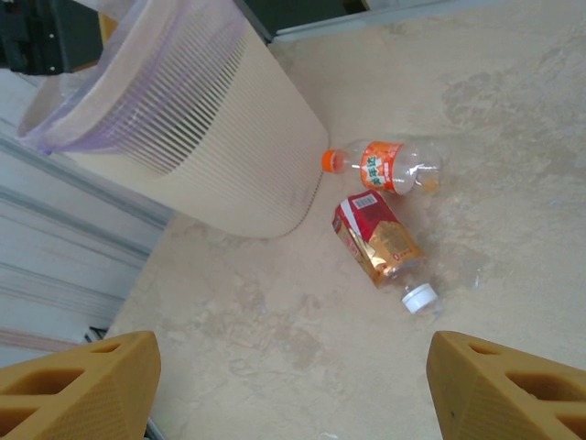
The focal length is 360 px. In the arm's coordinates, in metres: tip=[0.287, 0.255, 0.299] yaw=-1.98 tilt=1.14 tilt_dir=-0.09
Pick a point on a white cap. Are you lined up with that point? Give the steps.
White cap: at (424, 295)
Going straight down, the gripper lands at: (493, 417)
Error right in the image ≈ -0.027 m
Error up in the image ≈ 0.100 m
Image right, in the arm's axes = (cos(yaw), sin(yaw)) = (cos(-1.98), sin(-1.98)) = (-0.398, -0.917)
Image up, in the arm's axes = (-sin(yaw), cos(yaw)) = (0.917, -0.398)
Move = error right × image right + error up × image up = -0.027 × (-0.398, -0.917) + 0.100 × (0.917, -0.398) = (0.102, -0.015) m
Target = tip + move = (0.287, 0.255) + (0.102, -0.015) = (0.389, 0.240) m
Distance to move = √(0.102² + (-0.015)²) = 0.103 m
Lined up (within 0.02 m)? 0.103 ≥ 0.02, so no
